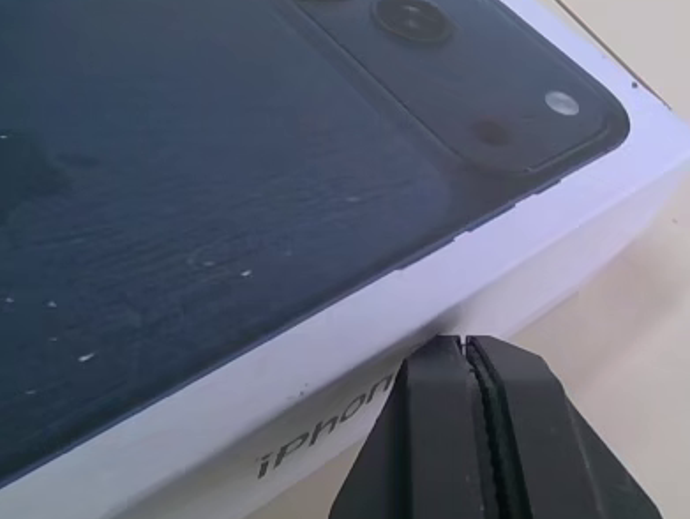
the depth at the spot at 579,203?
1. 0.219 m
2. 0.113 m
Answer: 2. 0.113 m
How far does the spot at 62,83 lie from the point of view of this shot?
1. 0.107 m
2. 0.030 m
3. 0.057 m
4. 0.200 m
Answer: 1. 0.107 m
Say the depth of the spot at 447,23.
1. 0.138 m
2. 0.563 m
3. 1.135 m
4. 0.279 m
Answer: 1. 0.138 m
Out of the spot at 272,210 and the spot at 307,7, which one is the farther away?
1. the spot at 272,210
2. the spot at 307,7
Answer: 2. the spot at 307,7
